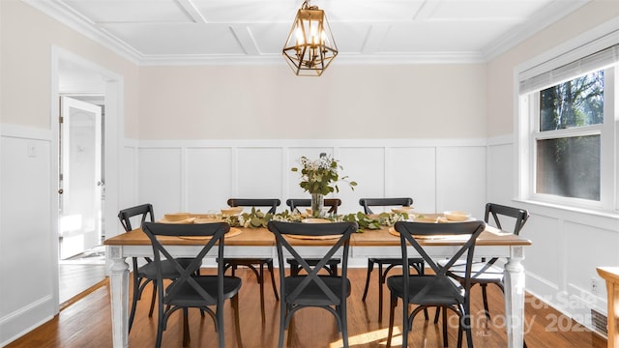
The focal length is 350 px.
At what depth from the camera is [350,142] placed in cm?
416

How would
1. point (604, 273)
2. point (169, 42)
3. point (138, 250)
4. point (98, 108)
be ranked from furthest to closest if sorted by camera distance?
point (98, 108), point (169, 42), point (138, 250), point (604, 273)

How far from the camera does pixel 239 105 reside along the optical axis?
13.7 feet

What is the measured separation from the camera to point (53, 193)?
280cm

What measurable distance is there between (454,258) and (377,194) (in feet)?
7.53

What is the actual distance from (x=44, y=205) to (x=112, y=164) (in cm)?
119

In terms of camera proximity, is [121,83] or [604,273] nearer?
[604,273]

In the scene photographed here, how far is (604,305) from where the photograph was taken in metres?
2.39

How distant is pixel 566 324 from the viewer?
2619 millimetres

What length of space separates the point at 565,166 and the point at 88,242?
5.56 metres

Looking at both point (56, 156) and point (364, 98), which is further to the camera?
point (364, 98)

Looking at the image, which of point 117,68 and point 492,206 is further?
point 117,68

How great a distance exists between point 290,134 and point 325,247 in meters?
2.35

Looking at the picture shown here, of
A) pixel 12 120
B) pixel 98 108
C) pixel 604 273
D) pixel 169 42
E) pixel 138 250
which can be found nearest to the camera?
pixel 604 273

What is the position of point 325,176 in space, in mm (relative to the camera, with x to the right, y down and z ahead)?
(106, 16, 2328)

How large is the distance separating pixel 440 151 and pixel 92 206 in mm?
4645

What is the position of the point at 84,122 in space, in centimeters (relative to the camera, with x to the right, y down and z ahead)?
(-297, -68, 462)

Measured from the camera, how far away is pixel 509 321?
2004 millimetres

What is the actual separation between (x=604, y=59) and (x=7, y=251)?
4.33 m

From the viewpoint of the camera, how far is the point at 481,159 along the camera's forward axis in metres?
4.13

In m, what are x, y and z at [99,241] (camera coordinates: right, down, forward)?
(-2.99, 0.95, 4.96)

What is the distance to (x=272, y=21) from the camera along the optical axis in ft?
10.4

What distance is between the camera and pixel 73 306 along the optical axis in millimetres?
2969
